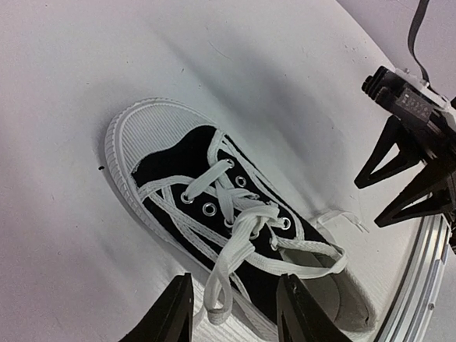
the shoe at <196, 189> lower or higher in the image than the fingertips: Higher
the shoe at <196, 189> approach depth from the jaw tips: 7.3 centimeters
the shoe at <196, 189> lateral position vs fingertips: Left 2.7 centimeters
